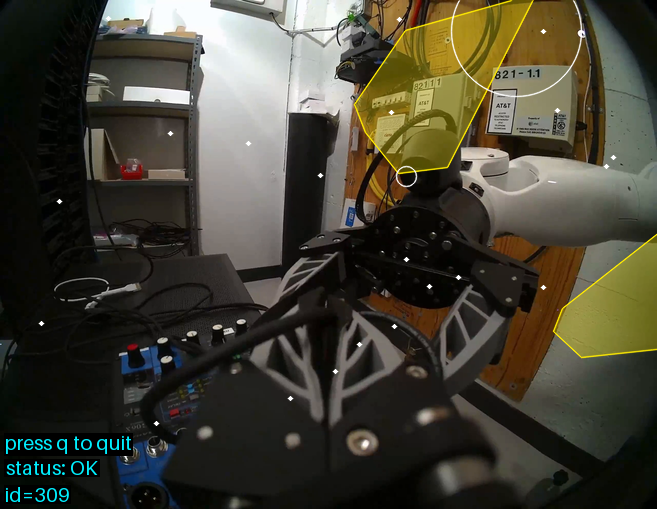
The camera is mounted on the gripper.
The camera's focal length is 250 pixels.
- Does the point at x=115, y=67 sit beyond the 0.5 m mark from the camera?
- yes
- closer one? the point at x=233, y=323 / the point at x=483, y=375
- the point at x=233, y=323
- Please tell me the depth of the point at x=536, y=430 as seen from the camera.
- 0.727 m
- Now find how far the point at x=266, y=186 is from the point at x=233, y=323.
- 1.595 m
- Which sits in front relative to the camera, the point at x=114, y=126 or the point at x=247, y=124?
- the point at x=114, y=126
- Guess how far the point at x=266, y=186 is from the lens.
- 1.778 m
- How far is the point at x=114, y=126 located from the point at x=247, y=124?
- 0.800 m
